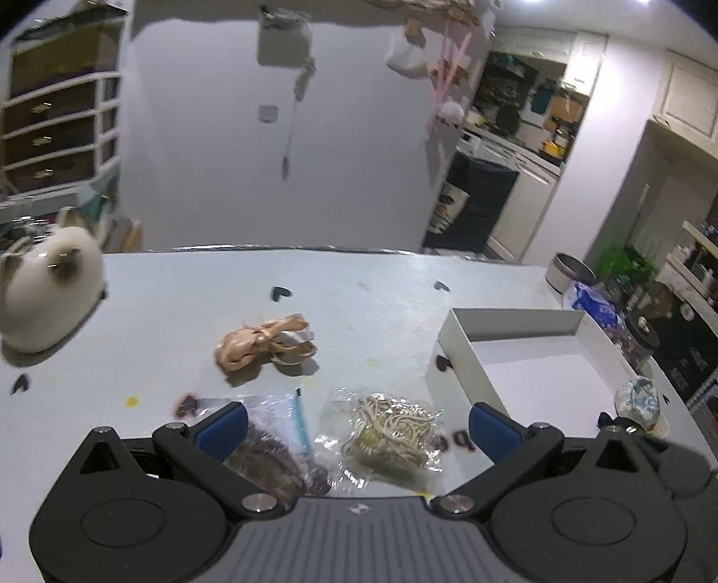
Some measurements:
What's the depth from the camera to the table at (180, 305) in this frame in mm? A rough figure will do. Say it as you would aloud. three hundred sixty-nine millimetres
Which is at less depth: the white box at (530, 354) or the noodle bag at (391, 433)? the noodle bag
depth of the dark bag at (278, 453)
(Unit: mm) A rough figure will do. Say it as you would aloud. two hundred thirty-three millimetres
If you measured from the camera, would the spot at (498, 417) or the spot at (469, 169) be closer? the spot at (498, 417)
